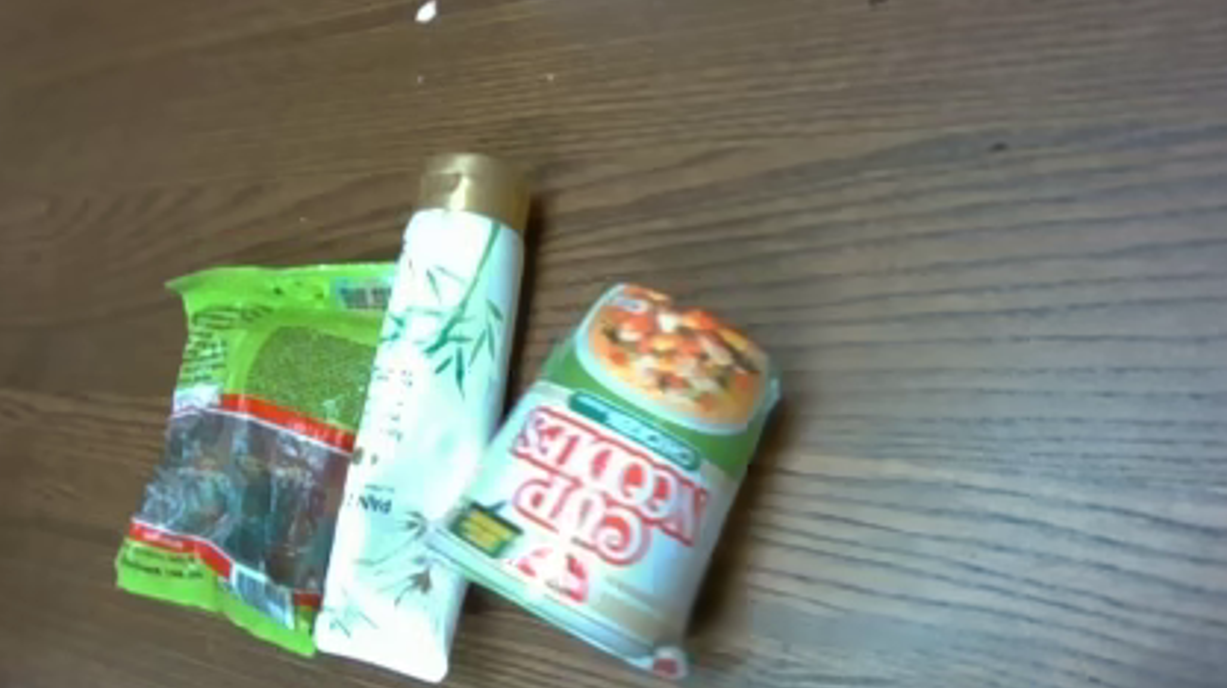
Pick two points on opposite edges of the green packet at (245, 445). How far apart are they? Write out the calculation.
Real size: about 16.4 cm
Edges: (211, 610), (283, 268)
Apparent size = sqrt((283 - 211)^2 + (610 - 268)^2) = 349 px
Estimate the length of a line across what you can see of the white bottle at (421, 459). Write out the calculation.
Real size: about 20.3 cm
Edges: (378, 661), (486, 158)
Apparent size = sqrt((486 - 378)^2 + (661 - 158)^2) = 514 px
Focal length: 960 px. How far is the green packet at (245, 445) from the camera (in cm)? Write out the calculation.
Depth = focal length * real size / apparent size = 960 * 16.4 / 349 = 45.1 cm
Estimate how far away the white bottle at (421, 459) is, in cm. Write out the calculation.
Depth = focal length * real size / apparent size = 960 * 20.3 / 514 = 37.9 cm
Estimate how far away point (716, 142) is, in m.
0.386
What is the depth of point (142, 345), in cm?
52.6
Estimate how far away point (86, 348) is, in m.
0.550
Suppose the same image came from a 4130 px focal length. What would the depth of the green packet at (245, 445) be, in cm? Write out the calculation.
Depth = focal length * real size / apparent size = 4130 * 16.4 / 349 = 194.1 cm
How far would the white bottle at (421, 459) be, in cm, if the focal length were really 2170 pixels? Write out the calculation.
Depth = focal length * real size / apparent size = 2170 * 20.3 / 514 = 85.7 cm
